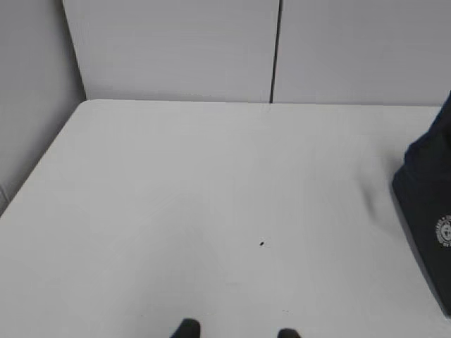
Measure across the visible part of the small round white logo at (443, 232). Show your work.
Actual size: about 3.1 cm
Edges: (443, 217), (443, 245)
Apparent size = 245 - 217 = 28 px
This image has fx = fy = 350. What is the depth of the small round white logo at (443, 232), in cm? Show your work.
Depth = focal length * actual size / apparent size = 350 * 3.1 / 28 = 38.8 cm
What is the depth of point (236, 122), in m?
0.62
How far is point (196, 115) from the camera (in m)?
0.63
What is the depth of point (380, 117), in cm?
63.5
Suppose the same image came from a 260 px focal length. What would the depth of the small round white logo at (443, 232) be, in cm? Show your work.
Depth = focal length * actual size / apparent size = 260 * 3.1 / 28 = 28.8 cm
